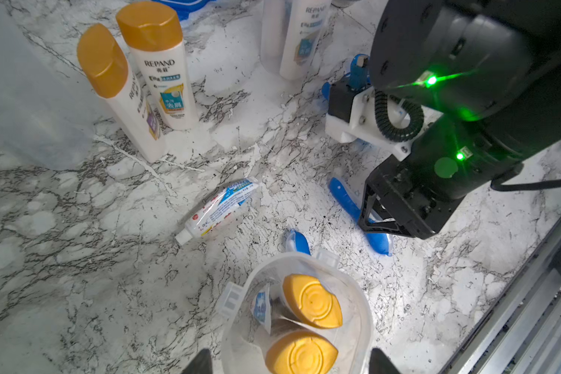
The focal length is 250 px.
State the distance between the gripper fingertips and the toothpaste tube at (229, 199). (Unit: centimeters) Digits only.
18.8
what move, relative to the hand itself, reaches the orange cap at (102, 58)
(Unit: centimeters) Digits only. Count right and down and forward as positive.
(-11.9, -10.2, 12.7)
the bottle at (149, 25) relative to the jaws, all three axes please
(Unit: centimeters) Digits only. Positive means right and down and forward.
(-9.6, -12.2, 15.2)
